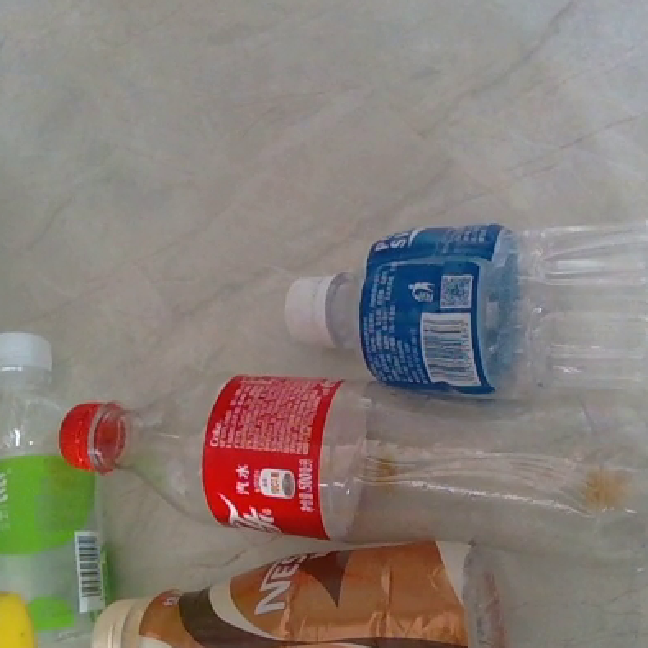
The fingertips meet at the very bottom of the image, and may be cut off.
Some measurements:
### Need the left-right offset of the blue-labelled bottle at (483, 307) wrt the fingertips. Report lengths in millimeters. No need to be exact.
right by 45 millimetres

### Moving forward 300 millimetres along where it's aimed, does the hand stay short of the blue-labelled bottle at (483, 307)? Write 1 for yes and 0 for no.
0

